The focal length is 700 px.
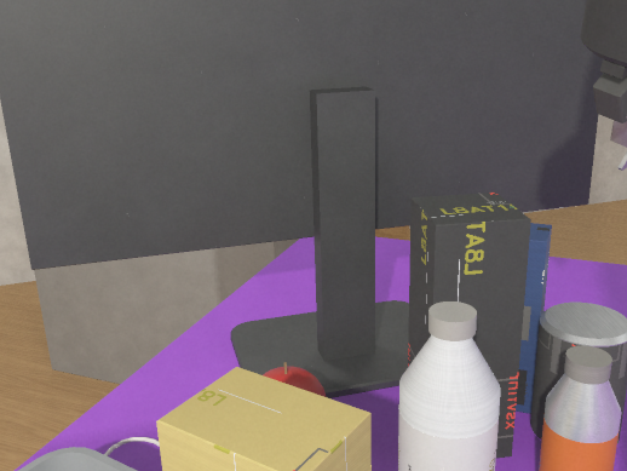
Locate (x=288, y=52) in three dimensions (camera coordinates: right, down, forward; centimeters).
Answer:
(-2.2, -16.4, 63.1)

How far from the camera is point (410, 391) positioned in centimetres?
44.2

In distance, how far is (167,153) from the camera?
63.2cm

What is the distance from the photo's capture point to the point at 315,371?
696 mm

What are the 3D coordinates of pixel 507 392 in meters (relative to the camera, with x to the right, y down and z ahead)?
(0.155, 0.126, 0.553)

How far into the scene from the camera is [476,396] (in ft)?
1.406

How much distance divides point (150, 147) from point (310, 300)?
0.326m

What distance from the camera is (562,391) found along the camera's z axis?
0.476 m

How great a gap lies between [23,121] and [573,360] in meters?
0.471

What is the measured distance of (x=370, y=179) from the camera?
2.172ft

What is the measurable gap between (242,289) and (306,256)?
14.0 centimetres

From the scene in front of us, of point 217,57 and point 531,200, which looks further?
point 531,200

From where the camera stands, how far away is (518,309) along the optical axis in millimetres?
528

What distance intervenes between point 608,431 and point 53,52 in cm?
51.2

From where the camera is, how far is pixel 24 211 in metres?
0.618

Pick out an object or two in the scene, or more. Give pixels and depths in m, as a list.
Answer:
- monitor (288, 70): 0.636 m
- bottle (579, 443): 0.468 m
